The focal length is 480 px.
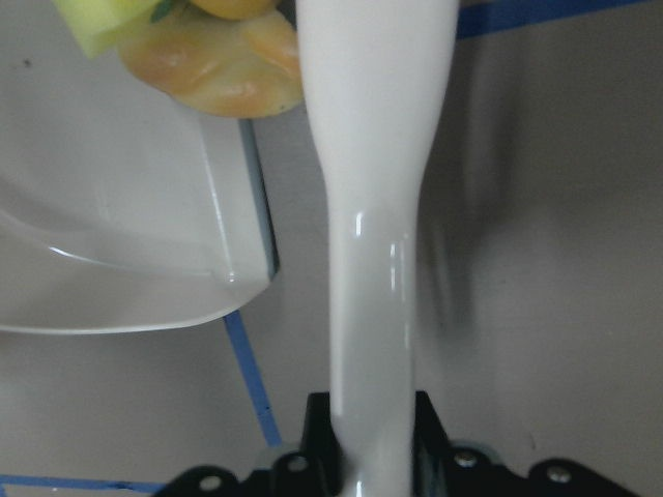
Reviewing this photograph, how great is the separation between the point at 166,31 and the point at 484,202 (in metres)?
0.128

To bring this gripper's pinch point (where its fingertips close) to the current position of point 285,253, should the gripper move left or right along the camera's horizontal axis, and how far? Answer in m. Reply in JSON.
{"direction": "left", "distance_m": 0.034}

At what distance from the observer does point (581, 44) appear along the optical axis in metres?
0.158

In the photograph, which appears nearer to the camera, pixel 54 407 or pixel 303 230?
pixel 303 230

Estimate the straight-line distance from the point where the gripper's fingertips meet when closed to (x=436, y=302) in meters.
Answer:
0.070

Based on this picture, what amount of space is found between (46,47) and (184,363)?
162 millimetres

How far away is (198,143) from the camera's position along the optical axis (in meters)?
0.200

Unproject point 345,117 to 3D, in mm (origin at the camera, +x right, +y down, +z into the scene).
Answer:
(2, -32, 119)

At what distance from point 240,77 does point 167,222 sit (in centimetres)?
8.9

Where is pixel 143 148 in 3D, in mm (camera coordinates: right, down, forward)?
(-83, -42, 206)

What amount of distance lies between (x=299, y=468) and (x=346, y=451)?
22mm

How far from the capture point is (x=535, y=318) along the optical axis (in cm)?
20.5

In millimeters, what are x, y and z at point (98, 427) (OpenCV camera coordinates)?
(-147, 112, 294)

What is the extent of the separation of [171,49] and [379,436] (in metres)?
0.133

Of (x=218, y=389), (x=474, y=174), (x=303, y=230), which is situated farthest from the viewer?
(x=218, y=389)

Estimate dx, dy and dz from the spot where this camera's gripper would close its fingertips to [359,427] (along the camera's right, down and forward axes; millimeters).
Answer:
(-5, -12, -32)

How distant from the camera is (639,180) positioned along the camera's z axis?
0.566 ft

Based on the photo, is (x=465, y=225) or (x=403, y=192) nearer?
(x=403, y=192)

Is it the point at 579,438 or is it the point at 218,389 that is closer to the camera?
the point at 579,438

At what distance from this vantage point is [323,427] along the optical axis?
13.3 cm

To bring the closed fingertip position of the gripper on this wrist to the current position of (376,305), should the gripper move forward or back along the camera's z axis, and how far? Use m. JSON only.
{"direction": "back", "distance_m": 0.036}

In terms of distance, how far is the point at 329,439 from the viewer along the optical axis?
12.9cm

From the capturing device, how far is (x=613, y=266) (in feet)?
0.617

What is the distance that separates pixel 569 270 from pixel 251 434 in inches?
7.44

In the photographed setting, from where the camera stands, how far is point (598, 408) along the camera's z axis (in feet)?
0.713

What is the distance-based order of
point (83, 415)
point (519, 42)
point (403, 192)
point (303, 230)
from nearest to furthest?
point (403, 192)
point (519, 42)
point (303, 230)
point (83, 415)

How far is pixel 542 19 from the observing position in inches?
6.20
